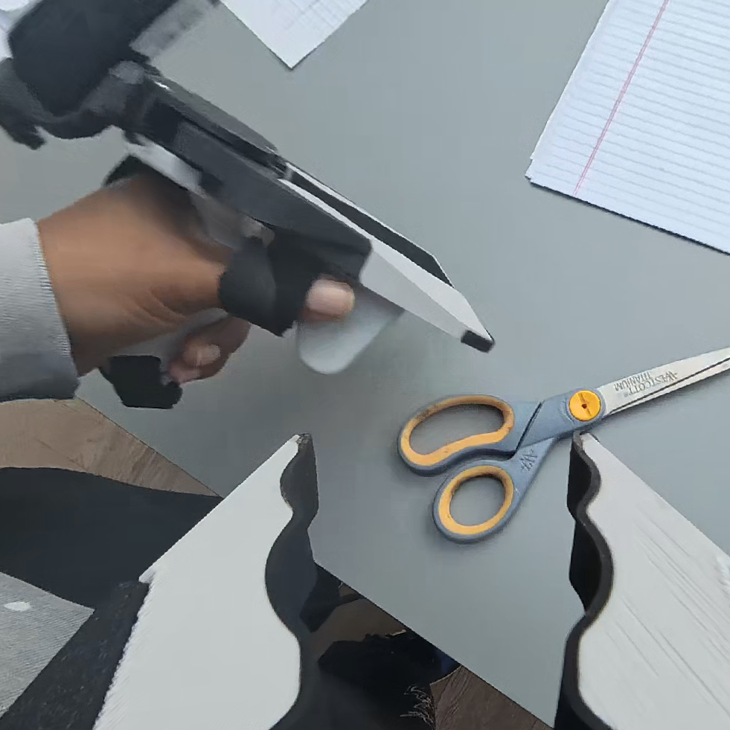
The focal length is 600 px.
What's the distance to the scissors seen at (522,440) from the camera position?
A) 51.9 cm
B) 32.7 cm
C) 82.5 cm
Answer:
B)
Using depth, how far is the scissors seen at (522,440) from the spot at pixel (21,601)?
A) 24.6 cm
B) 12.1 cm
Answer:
A)
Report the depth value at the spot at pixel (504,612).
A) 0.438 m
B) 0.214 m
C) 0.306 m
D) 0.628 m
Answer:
C)
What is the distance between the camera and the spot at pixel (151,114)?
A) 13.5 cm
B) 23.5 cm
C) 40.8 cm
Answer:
B)
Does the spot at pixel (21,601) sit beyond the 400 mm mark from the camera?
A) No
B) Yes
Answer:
A)
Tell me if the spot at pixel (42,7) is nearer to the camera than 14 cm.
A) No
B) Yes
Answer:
A)
